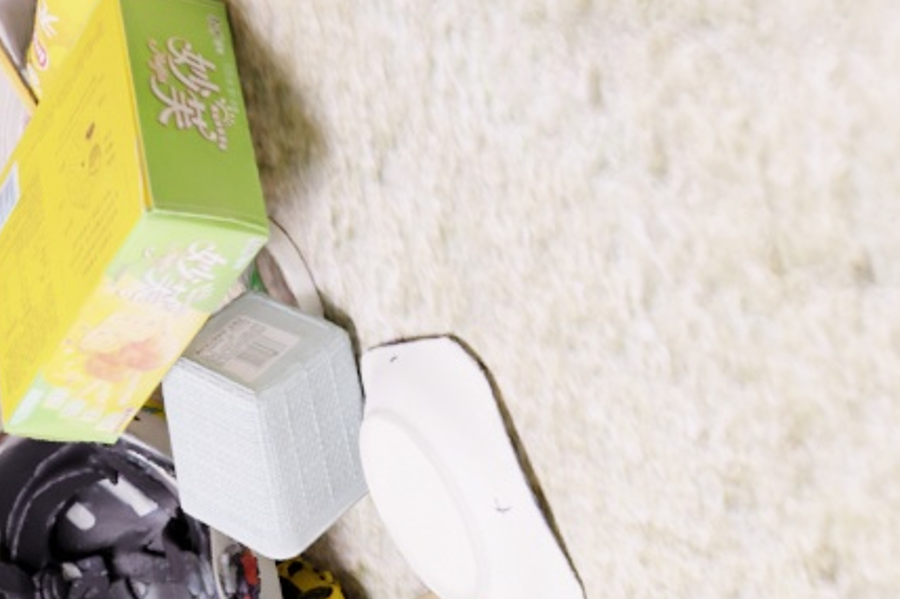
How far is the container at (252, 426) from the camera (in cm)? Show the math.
Endpoints: (264, 294), (264, 556)
Physical span: about 14.5 cm
Span in the image = 556 - 294 = 262 px
Focal length: about 1930 px
Depth = focal length * physical span / span in the image = 1930 * 14.5 / 262 = 106.8 cm
